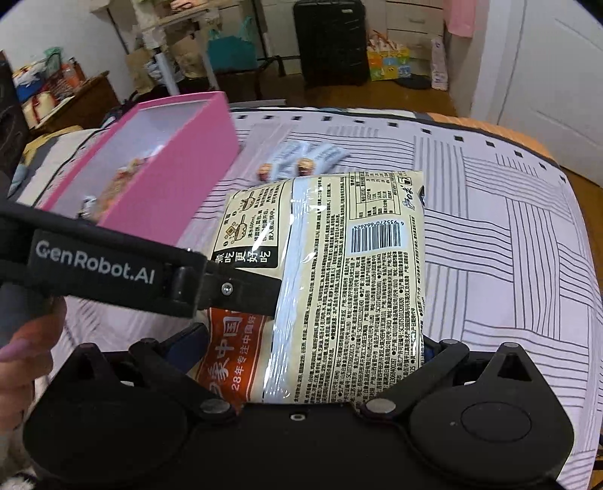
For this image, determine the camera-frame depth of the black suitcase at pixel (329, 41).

108.3 cm.

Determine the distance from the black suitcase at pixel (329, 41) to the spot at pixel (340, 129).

116.8 cm.

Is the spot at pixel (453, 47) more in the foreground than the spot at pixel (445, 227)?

No.

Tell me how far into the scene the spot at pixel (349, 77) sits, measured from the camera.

126.7 cm.

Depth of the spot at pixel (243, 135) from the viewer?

40.3 cm.

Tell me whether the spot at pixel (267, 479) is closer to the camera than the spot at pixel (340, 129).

Yes.

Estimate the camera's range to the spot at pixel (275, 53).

132.9 cm.

